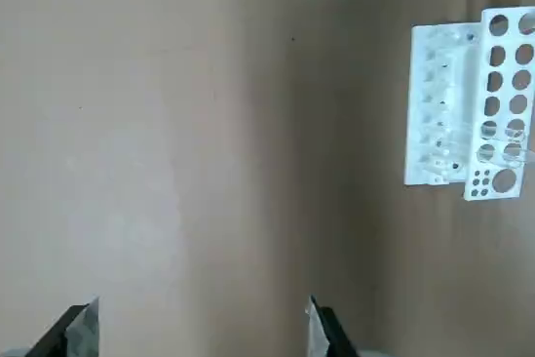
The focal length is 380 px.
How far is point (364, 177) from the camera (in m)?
0.556
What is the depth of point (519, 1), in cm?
50.9
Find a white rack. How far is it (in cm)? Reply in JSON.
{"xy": [492, 126], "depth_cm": 45.4}
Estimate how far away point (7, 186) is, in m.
0.532
